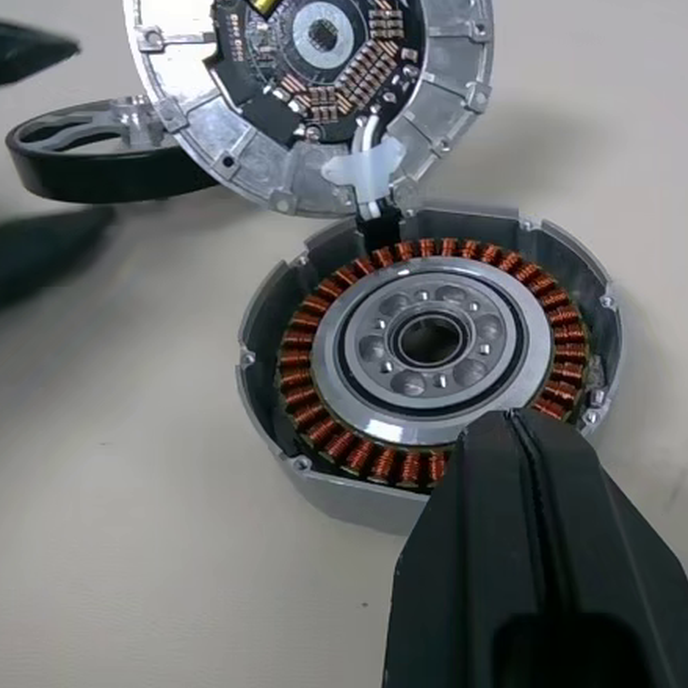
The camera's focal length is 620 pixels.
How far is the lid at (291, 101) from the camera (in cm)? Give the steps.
Actual size ~ 8.7 cm
Endpoints: (154, 101), (488, 101)
Apparent size = 488 - 154 = 334 px
Depth = focal length * actual size / apparent size = 620 * 8.7 / 334 = 16.1 cm
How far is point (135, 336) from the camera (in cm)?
19.7
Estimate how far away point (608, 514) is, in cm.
6.8
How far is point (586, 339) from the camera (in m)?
0.154
